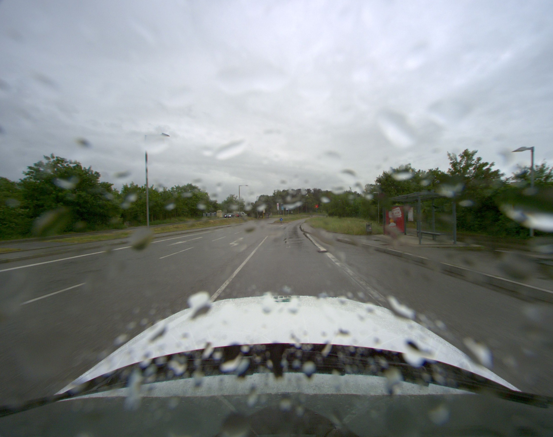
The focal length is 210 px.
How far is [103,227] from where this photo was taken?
22.0m

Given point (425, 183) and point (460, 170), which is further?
point (425, 183)

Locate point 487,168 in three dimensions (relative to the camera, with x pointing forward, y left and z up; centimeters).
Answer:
(1330, -1333, 310)

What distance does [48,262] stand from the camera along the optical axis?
23.6 ft

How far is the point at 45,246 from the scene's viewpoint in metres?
10.1

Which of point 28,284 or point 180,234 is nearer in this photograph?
point 28,284

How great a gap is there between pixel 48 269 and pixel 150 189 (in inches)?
1193

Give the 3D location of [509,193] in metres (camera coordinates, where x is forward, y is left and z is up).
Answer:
(11.26, -12.45, 1.25)

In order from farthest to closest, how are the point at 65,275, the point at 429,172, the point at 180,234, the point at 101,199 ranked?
the point at 429,172
the point at 101,199
the point at 180,234
the point at 65,275

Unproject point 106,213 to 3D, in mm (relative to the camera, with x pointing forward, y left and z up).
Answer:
(21904, 18456, 399)

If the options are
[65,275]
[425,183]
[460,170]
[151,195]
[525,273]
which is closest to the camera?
[525,273]

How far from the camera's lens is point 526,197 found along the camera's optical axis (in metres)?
11.3

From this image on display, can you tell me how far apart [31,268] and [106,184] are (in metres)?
19.7

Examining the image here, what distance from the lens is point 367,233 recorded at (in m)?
14.9

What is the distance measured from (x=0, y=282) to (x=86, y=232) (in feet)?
62.7

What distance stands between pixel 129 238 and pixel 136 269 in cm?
981

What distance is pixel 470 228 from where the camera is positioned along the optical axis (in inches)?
577

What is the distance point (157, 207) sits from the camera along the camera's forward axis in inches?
1251

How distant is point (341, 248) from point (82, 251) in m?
12.1

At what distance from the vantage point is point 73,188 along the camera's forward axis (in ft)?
62.0

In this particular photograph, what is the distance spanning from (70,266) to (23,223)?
15.8 m

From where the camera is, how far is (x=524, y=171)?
11.4 m

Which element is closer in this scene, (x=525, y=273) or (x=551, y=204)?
(x=525, y=273)
